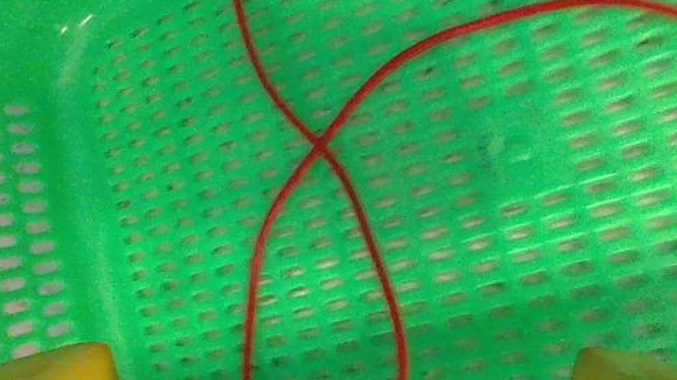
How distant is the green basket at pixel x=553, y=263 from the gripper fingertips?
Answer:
81 millimeters
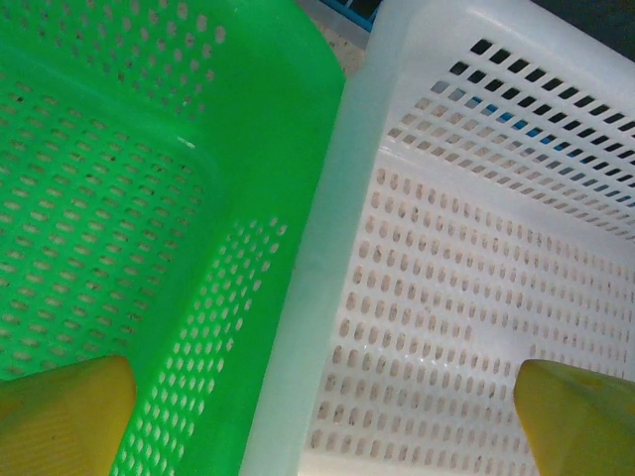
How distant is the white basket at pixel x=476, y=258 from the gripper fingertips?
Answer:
197 millimeters
